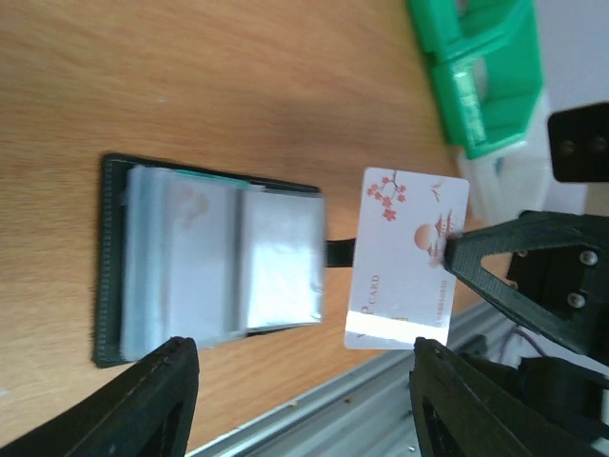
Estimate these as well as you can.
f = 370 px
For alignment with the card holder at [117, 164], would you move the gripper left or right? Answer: left
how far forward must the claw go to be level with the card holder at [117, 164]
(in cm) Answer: 10.4
